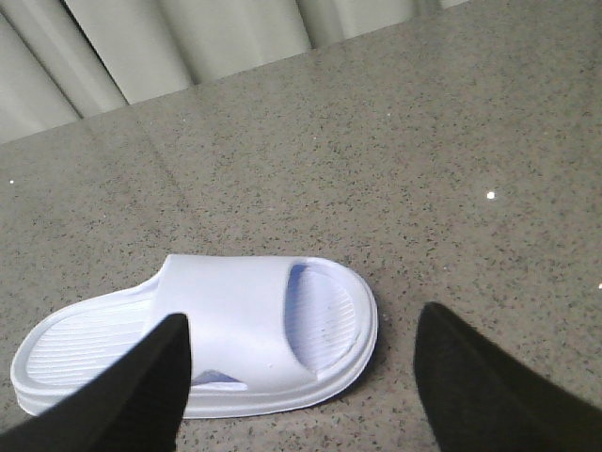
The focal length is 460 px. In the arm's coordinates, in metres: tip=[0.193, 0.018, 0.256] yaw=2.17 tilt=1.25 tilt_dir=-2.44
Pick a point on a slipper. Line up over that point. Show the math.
Slipper: at (283, 327)
Going straight down, the gripper lands: below the image
Offset right in the image ≈ -0.043 m
Offset up in the image ≈ 0.081 m
Image right, in the arm's axes = (cos(yaw), sin(yaw)) = (cos(2.17), sin(2.17)) = (-0.564, 0.826)
Image up, in the arm's axes = (-sin(yaw), cos(yaw)) = (-0.826, -0.564)
Move = offset right × image right + offset up × image up = -0.043 × (-0.564, 0.826) + 0.081 × (-0.826, -0.564) = (-0.043, -0.081) m
New position = tip + move = (0.193, 0.018) + (-0.043, -0.081) = (0.150, -0.063) m
Distance to move = √((-0.043)² + (-0.081)²) = 0.092 m
Already lined up (within 0.02 m)? 0.092 ≥ 0.02, so no
